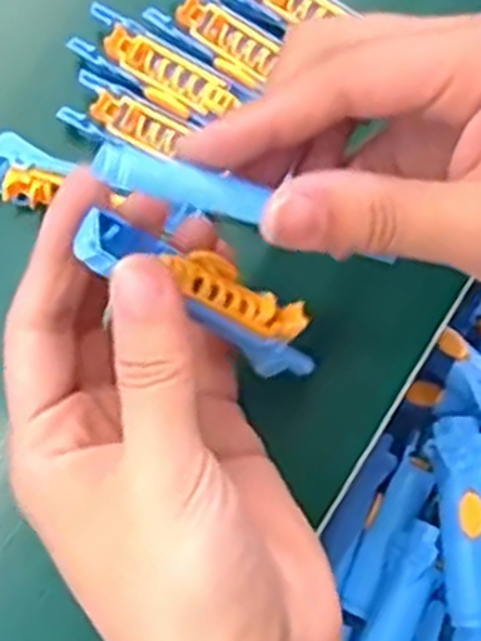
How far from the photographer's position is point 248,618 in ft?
0.69

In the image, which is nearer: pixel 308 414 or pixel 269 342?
pixel 269 342

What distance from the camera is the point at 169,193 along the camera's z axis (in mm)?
214

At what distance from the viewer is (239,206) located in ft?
0.72

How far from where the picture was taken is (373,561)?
0.38 meters

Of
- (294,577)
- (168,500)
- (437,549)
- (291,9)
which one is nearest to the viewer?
(168,500)

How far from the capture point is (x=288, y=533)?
24.2cm

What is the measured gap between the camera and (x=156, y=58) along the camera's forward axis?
1.005ft

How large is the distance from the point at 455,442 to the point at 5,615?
177 mm

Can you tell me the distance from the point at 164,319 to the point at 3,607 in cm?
13.0

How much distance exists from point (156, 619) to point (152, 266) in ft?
0.27

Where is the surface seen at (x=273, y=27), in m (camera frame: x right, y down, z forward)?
(0.011, -0.099, 0.313)

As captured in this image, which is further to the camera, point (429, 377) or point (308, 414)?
point (429, 377)

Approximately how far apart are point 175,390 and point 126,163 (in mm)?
54

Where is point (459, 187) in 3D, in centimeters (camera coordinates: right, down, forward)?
(5.2, -3.1, 22.0)

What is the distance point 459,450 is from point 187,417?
0.18 meters

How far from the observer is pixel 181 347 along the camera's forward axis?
8.63 inches

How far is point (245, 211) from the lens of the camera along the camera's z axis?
0.22m

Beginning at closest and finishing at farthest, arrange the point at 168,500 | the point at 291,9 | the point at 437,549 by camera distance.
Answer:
the point at 168,500 → the point at 291,9 → the point at 437,549

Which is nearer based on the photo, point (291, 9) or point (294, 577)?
point (294, 577)

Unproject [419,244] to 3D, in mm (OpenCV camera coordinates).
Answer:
(42, -18, 219)

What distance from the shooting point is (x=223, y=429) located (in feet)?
0.84

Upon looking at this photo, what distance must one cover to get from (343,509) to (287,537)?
0.15 meters
